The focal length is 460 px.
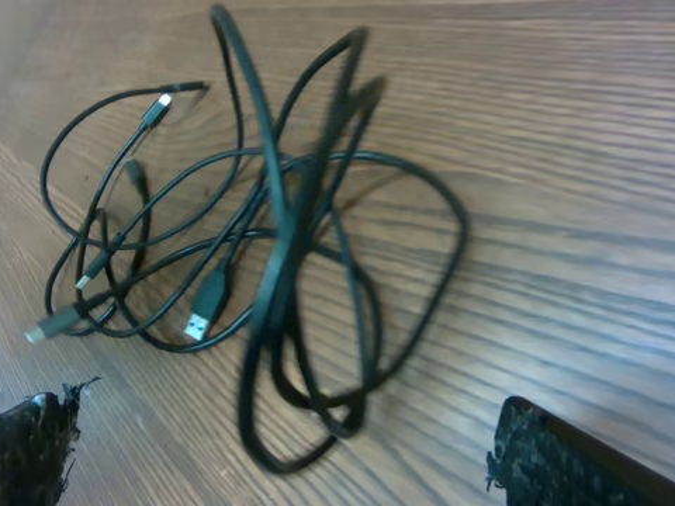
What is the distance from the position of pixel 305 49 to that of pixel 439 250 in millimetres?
180

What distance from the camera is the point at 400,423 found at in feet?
0.624

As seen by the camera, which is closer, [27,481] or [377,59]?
[27,481]

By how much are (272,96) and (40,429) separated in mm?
268

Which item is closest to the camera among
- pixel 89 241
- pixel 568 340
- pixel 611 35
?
pixel 568 340

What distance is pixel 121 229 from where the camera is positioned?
0.339 metres

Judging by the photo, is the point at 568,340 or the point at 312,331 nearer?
the point at 568,340

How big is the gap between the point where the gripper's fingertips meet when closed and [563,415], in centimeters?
11.5

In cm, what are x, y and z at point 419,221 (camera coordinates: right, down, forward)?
(3.8, -1.5, 21.9)

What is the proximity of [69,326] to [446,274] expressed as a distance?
268 millimetres

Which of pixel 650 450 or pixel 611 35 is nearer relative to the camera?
pixel 650 450

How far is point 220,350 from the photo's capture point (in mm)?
250

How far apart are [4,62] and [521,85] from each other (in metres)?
0.752

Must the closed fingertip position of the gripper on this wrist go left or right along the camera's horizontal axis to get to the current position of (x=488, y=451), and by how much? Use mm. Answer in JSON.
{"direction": "right", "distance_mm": 65}

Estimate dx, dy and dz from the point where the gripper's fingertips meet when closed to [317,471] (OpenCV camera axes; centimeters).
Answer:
(0.1, 6.1, 10.5)

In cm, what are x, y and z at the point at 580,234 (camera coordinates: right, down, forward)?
(9.2, -0.7, 18.4)

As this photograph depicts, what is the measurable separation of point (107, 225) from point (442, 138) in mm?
273

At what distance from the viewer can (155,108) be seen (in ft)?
1.202

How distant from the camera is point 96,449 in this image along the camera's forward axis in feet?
0.889

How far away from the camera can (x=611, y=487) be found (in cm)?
6.8

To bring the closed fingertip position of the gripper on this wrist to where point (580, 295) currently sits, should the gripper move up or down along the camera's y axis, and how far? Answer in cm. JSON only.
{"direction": "up", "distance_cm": 1.9}

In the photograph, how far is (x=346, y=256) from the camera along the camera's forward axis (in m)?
0.228

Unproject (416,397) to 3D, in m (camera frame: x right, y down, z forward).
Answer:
(0.032, 0.059, 0.191)

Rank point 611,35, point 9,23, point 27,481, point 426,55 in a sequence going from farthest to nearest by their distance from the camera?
1. point 9,23
2. point 426,55
3. point 611,35
4. point 27,481

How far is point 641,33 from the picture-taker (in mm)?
200

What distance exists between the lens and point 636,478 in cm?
6.7

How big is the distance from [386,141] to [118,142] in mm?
272
